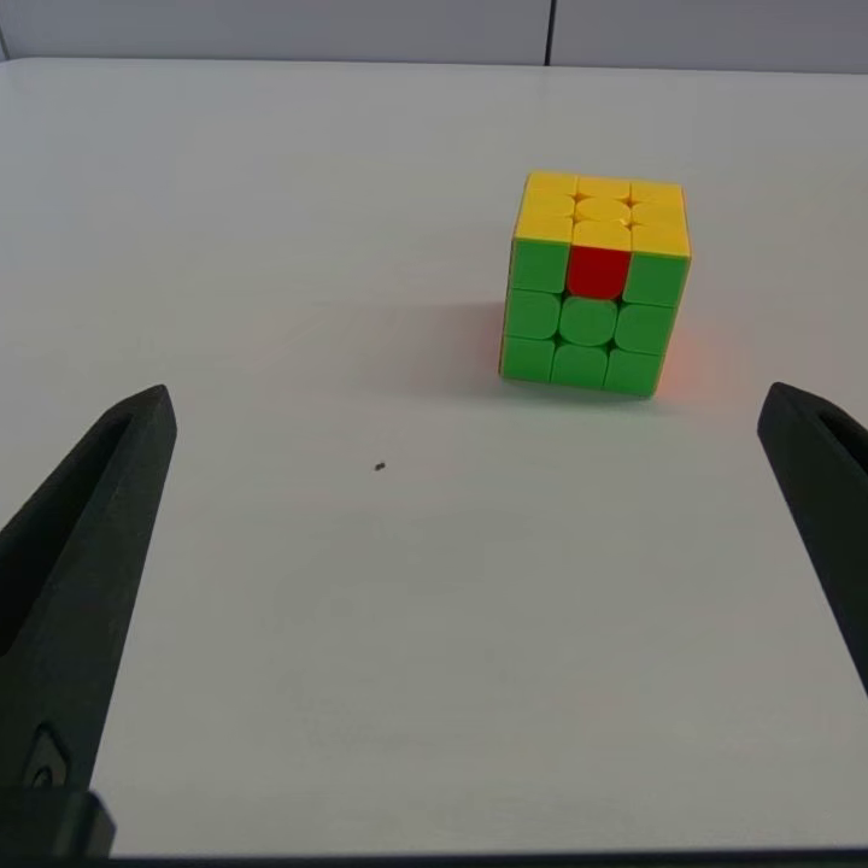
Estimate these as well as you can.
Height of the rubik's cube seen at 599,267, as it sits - 5.8 cm
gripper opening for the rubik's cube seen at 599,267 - 5.6 cm
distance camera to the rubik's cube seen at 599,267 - 24.7 cm
